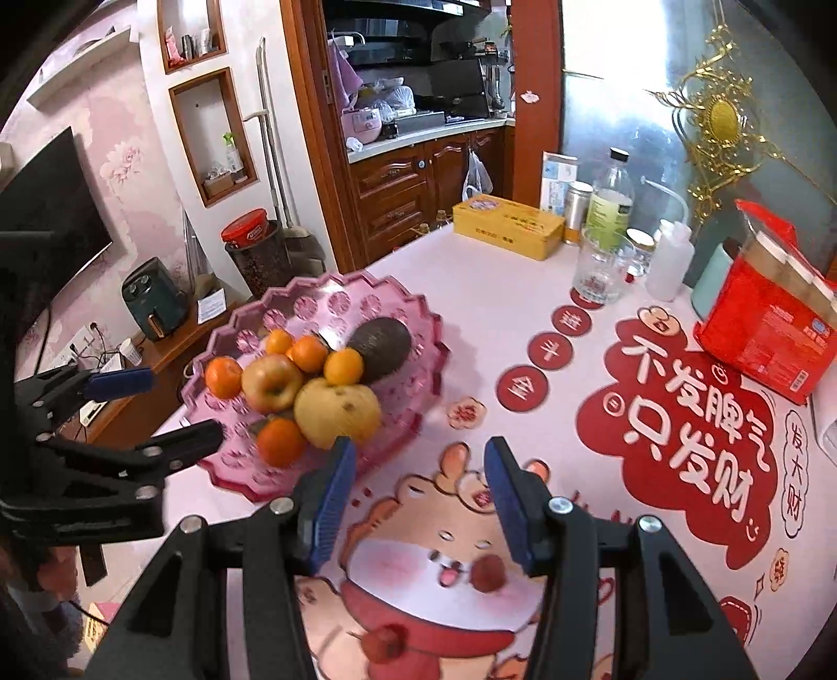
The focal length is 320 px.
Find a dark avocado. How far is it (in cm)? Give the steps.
Location: (382, 341)
Opposite edges: (370, 320), (391, 373)
Size in pixels = √((391 - 370)² + (373 - 320)²) = 57 px
True size ≈ 5.2 cm
Distance from the camera = focal length · true size / size in pixels = 320 · 5.2 / 57 = 29.2 cm
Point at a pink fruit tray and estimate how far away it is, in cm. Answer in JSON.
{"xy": [329, 305], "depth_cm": 37.1}
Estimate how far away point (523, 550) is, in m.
0.072
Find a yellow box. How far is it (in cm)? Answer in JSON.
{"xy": [524, 230], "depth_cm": 45.5}
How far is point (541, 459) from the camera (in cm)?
26.9
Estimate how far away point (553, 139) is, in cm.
45.3
